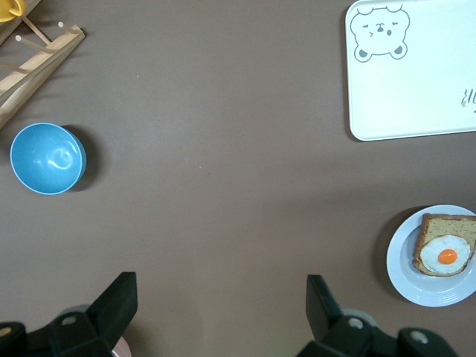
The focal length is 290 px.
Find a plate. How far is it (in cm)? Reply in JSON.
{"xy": [425, 290], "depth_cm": 60.5}
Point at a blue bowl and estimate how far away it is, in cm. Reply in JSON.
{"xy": [47, 155], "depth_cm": 56.9}
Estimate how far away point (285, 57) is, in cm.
56.4
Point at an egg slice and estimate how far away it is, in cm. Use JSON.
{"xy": [445, 254], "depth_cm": 57.6}
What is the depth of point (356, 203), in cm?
60.5
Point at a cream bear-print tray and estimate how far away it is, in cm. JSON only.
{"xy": [412, 48], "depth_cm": 56.0}
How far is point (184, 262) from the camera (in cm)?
61.9
